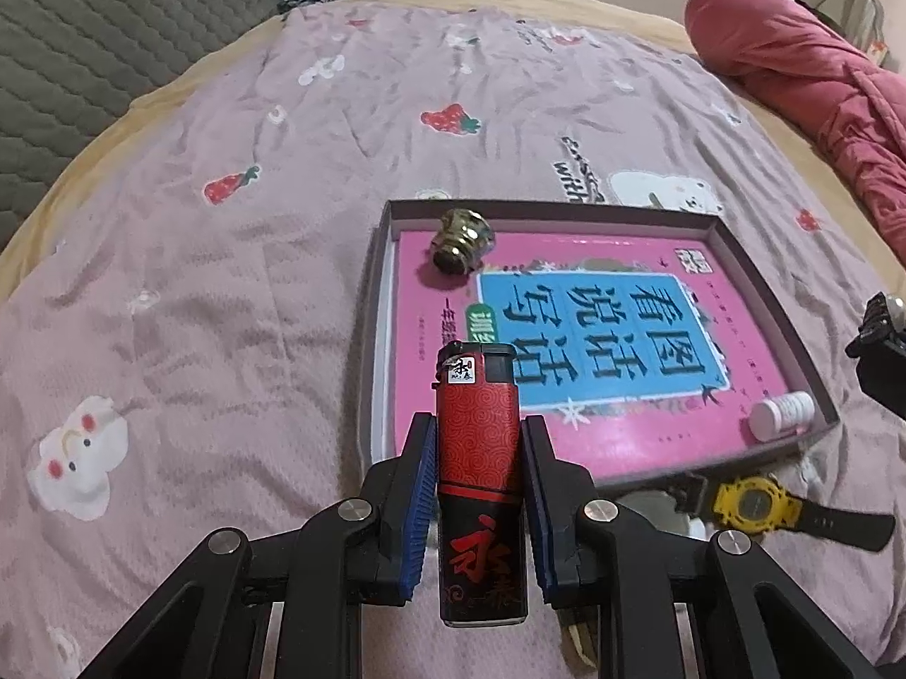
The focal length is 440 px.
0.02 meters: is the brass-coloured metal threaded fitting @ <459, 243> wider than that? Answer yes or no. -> Yes
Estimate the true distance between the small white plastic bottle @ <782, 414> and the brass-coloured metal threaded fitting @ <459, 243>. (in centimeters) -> ~24.3 centimeters
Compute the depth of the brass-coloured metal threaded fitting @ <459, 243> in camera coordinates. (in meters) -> Maybe 0.291 meters.
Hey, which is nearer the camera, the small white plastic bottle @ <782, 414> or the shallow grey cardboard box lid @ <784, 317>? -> That's the small white plastic bottle.
